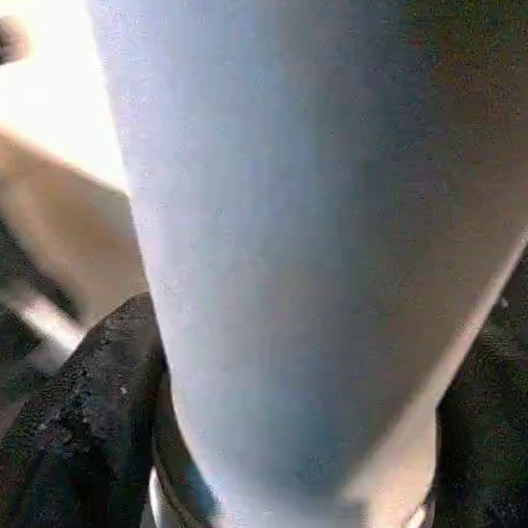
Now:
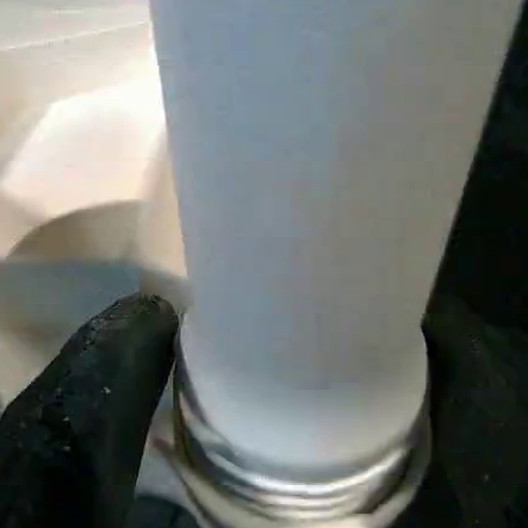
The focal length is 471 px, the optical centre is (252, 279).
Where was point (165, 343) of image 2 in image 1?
on the gripper
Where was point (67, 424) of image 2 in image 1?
on the gripper
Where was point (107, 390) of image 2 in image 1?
on the gripper
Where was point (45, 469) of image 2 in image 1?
on the gripper
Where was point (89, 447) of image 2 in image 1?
on the gripper
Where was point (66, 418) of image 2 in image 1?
on the gripper
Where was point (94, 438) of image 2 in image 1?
on the gripper
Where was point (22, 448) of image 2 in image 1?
on the gripper
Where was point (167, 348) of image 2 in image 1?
on the gripper
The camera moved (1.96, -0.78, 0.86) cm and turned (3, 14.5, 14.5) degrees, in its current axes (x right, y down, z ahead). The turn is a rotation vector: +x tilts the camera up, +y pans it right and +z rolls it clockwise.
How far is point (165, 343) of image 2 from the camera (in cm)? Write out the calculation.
In image 1: it moves with the camera, so can't triangulate
Estimated depth ≈ 8.8 cm
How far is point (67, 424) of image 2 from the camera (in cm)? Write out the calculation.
In image 1: it moves with the camera, so can't triangulate
Estimated depth ≈ 6.7 cm
